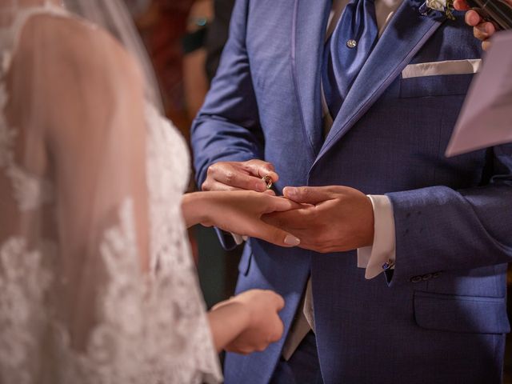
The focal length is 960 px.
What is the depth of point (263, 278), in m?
1.347
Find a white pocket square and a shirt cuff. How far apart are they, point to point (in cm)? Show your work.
White pocket square: at (442, 68), depth ≈ 120.5 cm
Shirt cuff: at (380, 238), depth ≈ 118.5 cm
Difference across the image ≈ 22.7 cm
Depth difference = 120.5 − 118.5 = 2.0 cm
Distance = √(difference across the image² + depth difference²) = √(22.7² + 2.0²) = 22.8 cm
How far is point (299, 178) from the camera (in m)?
1.292
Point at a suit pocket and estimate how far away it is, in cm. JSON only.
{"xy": [461, 313], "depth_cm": 125.0}
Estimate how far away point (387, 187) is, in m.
1.240
